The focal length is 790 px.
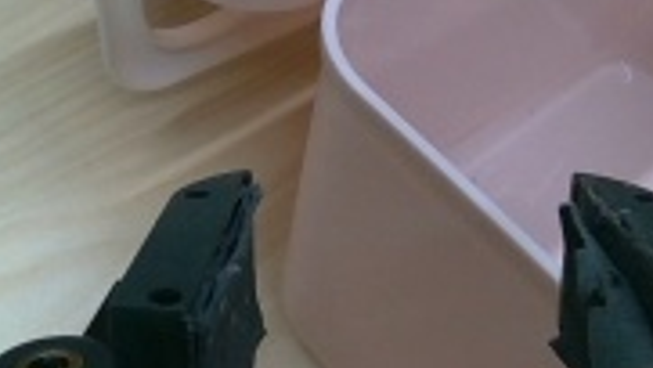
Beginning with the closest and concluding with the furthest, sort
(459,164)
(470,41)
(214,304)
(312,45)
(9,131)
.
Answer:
(214,304), (470,41), (9,131), (459,164), (312,45)

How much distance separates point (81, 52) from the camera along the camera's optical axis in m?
0.306

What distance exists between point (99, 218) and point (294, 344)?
7.9 centimetres

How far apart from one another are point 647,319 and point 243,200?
4.9 cm

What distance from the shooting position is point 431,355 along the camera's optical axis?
0.186 meters

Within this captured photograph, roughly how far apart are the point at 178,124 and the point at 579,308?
22.2cm

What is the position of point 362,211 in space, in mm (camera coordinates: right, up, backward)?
(8, -6, -176)

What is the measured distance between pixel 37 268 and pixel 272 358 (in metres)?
0.081

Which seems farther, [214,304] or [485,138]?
[485,138]

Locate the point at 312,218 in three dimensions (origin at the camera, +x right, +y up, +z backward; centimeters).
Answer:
(-0.4, -0.9, -20.0)

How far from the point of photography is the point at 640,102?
33.9 cm

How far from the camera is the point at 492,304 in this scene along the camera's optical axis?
0.503 feet

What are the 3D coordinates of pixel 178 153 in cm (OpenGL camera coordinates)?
(-5.3, 1.1, -28.7)

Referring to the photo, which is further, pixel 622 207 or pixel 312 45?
pixel 312 45

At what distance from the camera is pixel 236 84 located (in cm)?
30.9

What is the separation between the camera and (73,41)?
309 millimetres

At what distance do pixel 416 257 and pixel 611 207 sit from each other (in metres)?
0.075

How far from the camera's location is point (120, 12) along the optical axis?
254 mm

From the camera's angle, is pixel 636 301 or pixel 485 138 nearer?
pixel 636 301

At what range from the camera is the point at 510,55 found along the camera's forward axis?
0.877ft

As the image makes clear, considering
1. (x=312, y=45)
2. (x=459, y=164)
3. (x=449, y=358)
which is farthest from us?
(x=312, y=45)

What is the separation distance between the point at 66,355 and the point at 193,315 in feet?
0.039

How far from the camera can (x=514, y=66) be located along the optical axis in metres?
0.280
